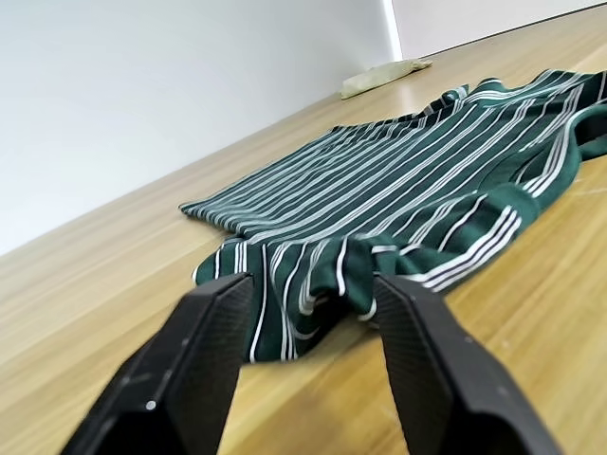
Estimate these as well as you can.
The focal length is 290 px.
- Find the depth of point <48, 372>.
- ~19.8 cm
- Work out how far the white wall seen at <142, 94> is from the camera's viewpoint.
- ~59.0 cm
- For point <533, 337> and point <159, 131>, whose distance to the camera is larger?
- Point <159, 131>
